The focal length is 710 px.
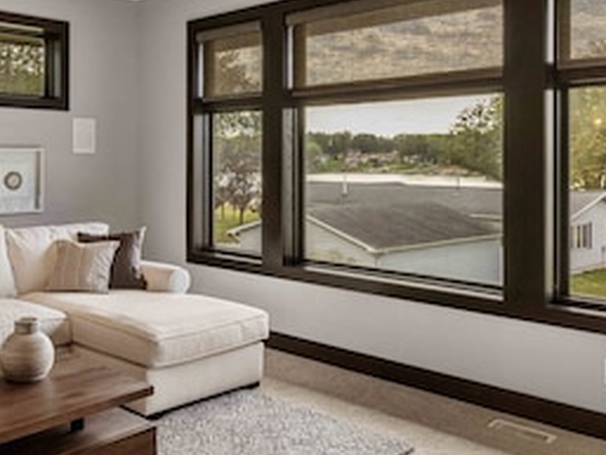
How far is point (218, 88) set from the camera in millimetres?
5360

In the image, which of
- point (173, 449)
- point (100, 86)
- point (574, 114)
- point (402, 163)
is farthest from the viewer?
point (100, 86)

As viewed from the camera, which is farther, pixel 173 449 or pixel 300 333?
pixel 300 333

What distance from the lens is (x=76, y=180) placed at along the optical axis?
5339mm

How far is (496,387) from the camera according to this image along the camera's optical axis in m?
4.06

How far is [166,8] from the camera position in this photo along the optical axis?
5496 mm

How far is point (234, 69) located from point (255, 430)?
2.79 meters

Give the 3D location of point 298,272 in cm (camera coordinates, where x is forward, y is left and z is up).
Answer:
(489, 7, -29)

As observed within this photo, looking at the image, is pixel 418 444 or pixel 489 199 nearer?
pixel 418 444

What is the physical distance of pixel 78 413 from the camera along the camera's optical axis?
2462mm

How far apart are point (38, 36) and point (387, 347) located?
11.1 feet

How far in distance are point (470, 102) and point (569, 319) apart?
1.27 m

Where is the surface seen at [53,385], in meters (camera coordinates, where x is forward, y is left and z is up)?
(2.67, 0.98, -0.62)

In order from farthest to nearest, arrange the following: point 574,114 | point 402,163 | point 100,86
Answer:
1. point 100,86
2. point 402,163
3. point 574,114

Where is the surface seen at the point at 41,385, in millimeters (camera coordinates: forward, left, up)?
(2663, 1026, -617)

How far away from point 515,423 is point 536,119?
1.53m

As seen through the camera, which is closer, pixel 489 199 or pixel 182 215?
pixel 489 199

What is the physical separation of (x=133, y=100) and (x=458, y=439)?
3.62m

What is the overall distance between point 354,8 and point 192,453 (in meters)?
2.84

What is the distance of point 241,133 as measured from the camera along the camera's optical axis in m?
5.33

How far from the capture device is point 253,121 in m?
5.23

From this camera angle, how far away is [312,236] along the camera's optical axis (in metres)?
5.03

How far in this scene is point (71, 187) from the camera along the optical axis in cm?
531
